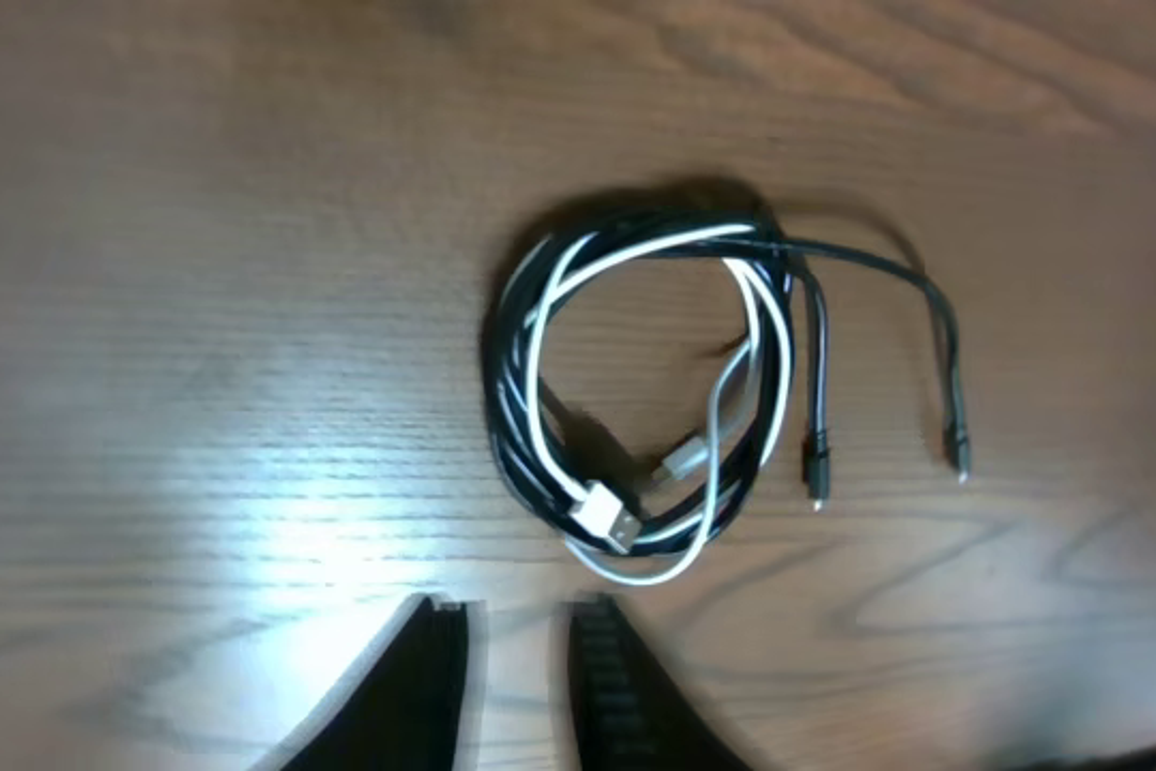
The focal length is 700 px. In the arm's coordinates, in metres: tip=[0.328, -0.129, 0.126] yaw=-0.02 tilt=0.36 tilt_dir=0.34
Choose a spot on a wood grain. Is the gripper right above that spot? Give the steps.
Wood grain: at (183, 202)
Going straight down, the gripper lands at: (374, 357)
Offset right in the image ≈ -0.048 m
Offset up in the image ≈ 0.048 m
Image right, in the arm's axes = (cos(yaw), sin(yaw)) = (cos(-0.02), sin(-0.02)) = (1.000, -0.020)
Image up, in the arm's axes = (-sin(yaw), cos(yaw)) = (0.020, 1.000)
Move = offset right · image right + offset up · image up = -0.048 · (1.000, -0.020) + 0.048 · (0.020, 1.000) = (-0.047, 0.049) m
New position = tip + move = (0.328, -0.129) + (-0.047, 0.049) = (0.281, -0.080) m
Distance to move = √((-0.047)² + 0.049²) = 0.068 m
Lined up (within 0.02 m)? 0.068 ≥ 0.02, so no
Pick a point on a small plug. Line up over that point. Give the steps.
Small plug: at (816, 442)
Going straight down, the gripper lands at: (374, 357)
Offset right in the image ≈ 0.172 m
Offset up in the image ≈ -0.048 m
Image right, in the arm's axes = (cos(yaw), sin(yaw)) = (cos(-0.02), sin(-0.02)) = (1.000, -0.020)
Image up, in the arm's axes = (-sin(yaw), cos(yaw)) = (0.020, 1.000)
Move = offset right · image right + offset up · image up = 0.172 · (1.000, -0.020) + (-0.048) · (0.020, 1.000) = (0.171, -0.051) m
New position = tip + move = (0.328, -0.129) + (0.171, -0.051) = (0.499, -0.180) m
Distance to move = √(0.171² + (-0.051)²) = 0.178 m
Lined up before the move (within 0.02 m)? 0.178 ≥ 0.02, so no
